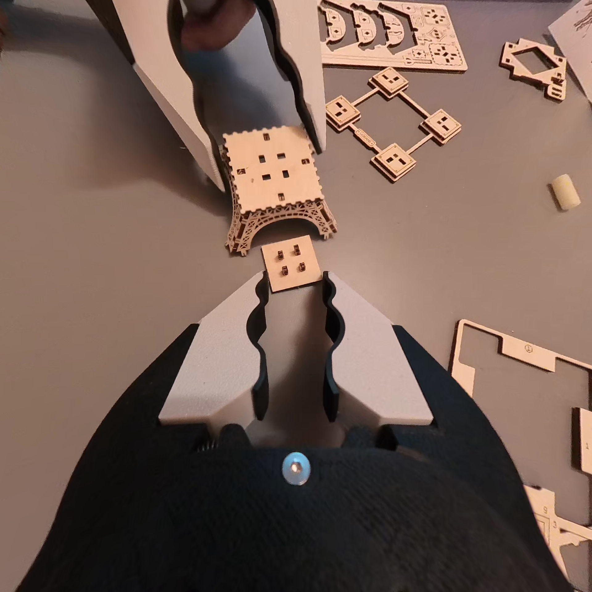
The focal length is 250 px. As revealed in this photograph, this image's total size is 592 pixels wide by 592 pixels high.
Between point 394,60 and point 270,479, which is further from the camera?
point 394,60

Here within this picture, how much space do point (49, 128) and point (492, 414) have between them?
341 mm

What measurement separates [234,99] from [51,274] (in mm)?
177

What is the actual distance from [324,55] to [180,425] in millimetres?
285

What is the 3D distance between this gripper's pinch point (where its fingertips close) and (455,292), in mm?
106

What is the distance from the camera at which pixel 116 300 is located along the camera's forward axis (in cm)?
14.4

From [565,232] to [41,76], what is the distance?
1.329 ft

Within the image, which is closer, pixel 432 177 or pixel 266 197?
pixel 266 197

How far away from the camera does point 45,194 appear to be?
159mm

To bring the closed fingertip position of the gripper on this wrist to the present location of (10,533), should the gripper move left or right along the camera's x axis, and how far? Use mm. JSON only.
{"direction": "left", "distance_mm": 128}

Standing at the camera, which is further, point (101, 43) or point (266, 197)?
point (101, 43)

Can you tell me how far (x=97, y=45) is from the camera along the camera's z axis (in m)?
0.197

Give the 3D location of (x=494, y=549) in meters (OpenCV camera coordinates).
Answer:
(0.032, 0.041, 0.040)

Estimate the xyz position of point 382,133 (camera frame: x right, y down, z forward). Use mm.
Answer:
(68, -129, 197)

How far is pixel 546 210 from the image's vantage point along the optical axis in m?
0.189

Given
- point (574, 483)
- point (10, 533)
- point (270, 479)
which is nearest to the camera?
point (270, 479)

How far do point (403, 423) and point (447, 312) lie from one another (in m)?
0.122

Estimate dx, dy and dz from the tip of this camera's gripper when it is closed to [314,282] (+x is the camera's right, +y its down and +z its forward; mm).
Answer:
(11, 6, 5)

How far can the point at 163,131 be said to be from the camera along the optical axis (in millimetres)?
180

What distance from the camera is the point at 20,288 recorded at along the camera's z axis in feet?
0.464

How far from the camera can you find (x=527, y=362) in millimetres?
151

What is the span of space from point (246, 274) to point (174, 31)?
0.393 feet

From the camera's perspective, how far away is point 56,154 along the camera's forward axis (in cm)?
16.7

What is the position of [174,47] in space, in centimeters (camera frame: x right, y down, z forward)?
(-5.6, -11.5, 11.5)

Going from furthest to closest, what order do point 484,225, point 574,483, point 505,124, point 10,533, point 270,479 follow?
point 505,124 → point 484,225 → point 574,483 → point 10,533 → point 270,479

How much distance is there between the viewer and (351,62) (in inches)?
8.36

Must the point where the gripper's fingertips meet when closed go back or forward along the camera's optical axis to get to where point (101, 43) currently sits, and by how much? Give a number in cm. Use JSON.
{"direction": "forward", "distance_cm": 4.5}
